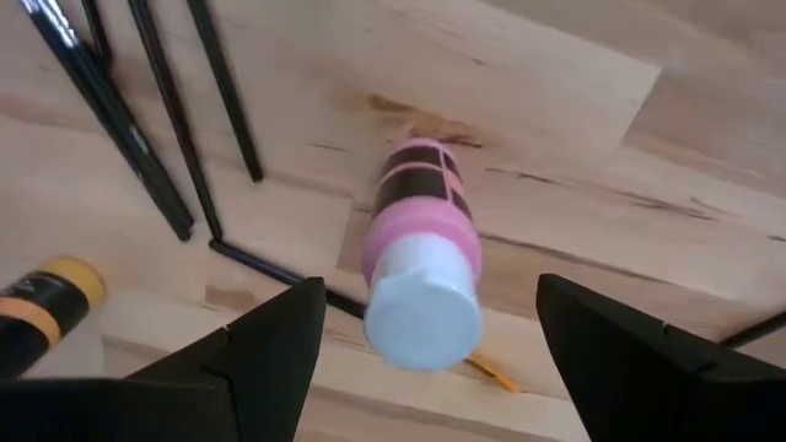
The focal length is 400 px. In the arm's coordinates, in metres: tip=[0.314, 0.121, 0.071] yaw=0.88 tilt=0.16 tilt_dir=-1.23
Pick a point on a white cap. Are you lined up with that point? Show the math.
White cap: pixel (424, 301)
Spot straight below the gripper: (438, 287)
Offset right in the picture ≈ -0.003 m
Offset up in the picture ≈ 0.012 m, ignoring height (the point only appears below the landing spot because of the viewpoint)
Picture right, in the arm's axes = (cos(yaw), sin(yaw)) = (cos(0.88), sin(0.88)) = (0.637, 0.771)
Picture up, in the arm's axes = (-sin(yaw), cos(yaw)) = (-0.771, 0.637)
Move = offset right × picture right + offset up × picture up = -0.003 × (0.637, 0.771) + 0.012 × (-0.771, 0.637) = (-0.011, 0.005) m
Goal = tip + move = (0.314, 0.121) + (-0.011, 0.005) = (0.303, 0.126) m
Length of the move = √((-0.011)² + 0.005²) = 0.012 m
Lined up (within 0.02 m)? 0.012 < 0.02, so yes
